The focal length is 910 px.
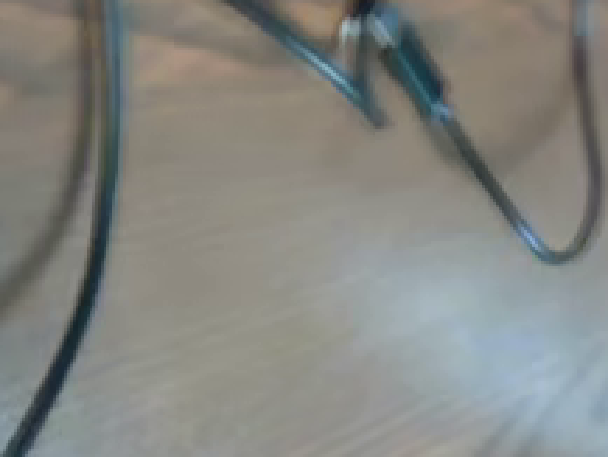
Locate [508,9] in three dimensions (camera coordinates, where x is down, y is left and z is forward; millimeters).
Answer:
(-86, -80, 358)

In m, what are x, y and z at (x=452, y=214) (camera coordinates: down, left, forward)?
(-0.006, -0.057, 0.359)

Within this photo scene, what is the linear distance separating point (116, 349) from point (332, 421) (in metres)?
0.11

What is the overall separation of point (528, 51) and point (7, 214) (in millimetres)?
247

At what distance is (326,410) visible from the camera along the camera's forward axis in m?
0.32

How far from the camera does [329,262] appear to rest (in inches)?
12.00

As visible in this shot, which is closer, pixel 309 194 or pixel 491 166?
pixel 309 194

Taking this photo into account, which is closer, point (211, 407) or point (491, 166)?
point (211, 407)

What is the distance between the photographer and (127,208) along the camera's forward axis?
0.23m

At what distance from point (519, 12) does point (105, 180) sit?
0.686 feet

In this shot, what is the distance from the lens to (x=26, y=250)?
21.1cm

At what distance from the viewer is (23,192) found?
20.7 centimetres

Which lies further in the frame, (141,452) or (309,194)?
(309,194)

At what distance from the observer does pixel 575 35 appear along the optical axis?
41.0cm

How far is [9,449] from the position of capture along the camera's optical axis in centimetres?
22.1

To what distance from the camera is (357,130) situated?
11.78 inches

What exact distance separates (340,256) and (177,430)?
81 millimetres
